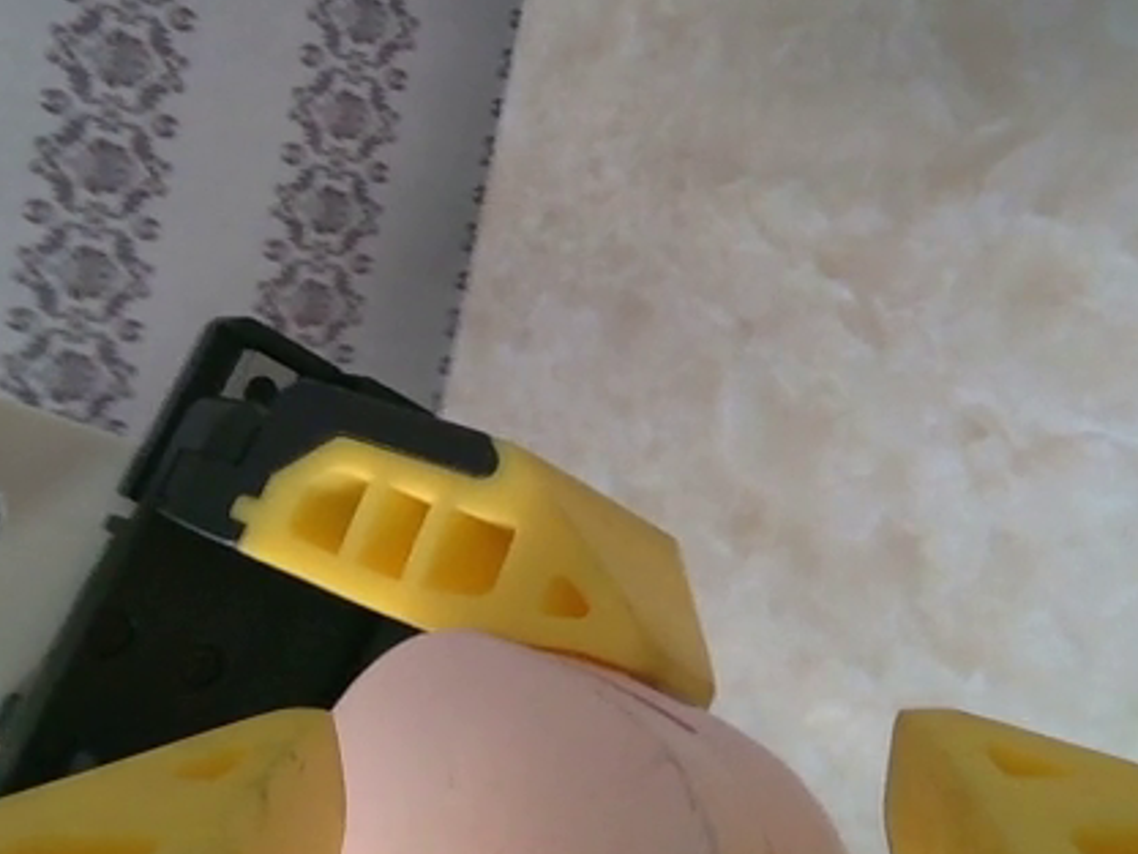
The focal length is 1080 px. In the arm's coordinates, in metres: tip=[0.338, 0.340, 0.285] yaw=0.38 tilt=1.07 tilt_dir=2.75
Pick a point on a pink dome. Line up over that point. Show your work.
Pink dome: pixel (582, 836)
Going straight down, the gripper lands at: (662, 754)
Offset right in the image ≈ -0.006 m
Offset up in the image ≈ -0.007 m
Image right, in the arm's axes = (cos(yaw), sin(yaw)) = (cos(0.38), sin(0.38)) = (0.929, 0.371)
Image up, in the arm's axes = (-sin(yaw), cos(yaw)) = (-0.371, 0.929)
Move = offset right × image right + offset up × image up = -0.006 × (0.929, 0.371) + (-0.007) × (-0.371, 0.929) = (-0.003, -0.009) m
Target = tip + move = (0.338, 0.340) + (-0.003, -0.009) = (0.335, 0.331) m
Distance to move = √((-0.003)² + (-0.009)²) = 0.009 m
Lined up before moving (within 0.02 m)? 0.009 < 0.02, so yes
